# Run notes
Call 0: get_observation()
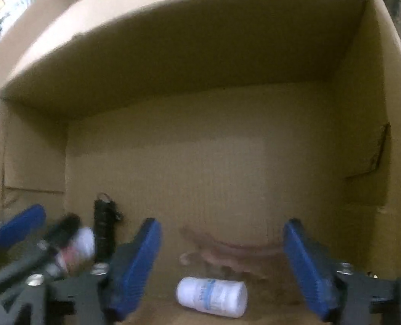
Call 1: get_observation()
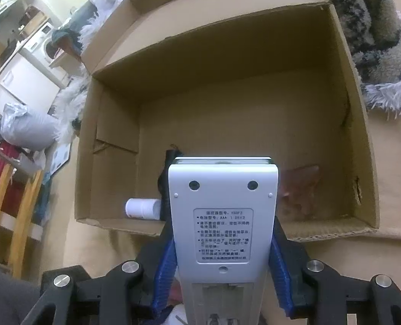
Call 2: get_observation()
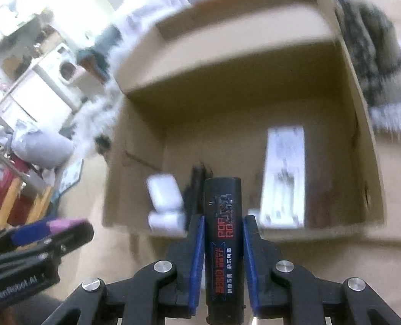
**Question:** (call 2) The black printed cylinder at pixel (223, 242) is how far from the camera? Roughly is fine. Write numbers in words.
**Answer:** Eleven centimetres

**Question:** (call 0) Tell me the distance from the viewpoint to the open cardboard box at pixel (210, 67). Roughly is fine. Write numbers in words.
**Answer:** Fifteen centimetres

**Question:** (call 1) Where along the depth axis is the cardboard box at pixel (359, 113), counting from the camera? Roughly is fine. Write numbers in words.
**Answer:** Thirteen centimetres

